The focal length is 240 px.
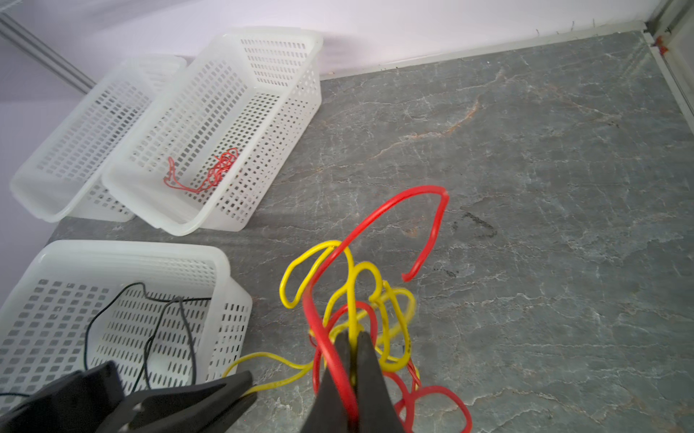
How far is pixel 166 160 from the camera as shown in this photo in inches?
17.78

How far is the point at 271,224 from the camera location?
0.386 m

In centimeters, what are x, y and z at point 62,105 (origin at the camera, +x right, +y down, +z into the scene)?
(-73.3, -24.3, 61.8)

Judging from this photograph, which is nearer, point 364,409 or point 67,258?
point 364,409

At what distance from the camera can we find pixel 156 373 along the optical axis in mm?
331

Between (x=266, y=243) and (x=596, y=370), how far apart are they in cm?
39.5

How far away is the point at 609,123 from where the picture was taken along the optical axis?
30.6cm

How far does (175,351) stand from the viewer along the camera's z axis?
1.111ft

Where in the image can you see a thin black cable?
(180, 300)

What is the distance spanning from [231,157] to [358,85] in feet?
0.887

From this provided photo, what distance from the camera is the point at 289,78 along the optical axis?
47.1cm

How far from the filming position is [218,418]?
14.6 centimetres

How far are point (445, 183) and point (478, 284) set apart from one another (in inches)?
5.01

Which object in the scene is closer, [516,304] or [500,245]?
[516,304]

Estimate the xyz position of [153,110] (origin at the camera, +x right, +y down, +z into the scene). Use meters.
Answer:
(-0.348, -0.160, 0.428)

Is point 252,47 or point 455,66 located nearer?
point 455,66

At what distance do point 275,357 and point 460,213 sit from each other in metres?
0.286

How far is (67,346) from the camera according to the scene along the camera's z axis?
1.177ft
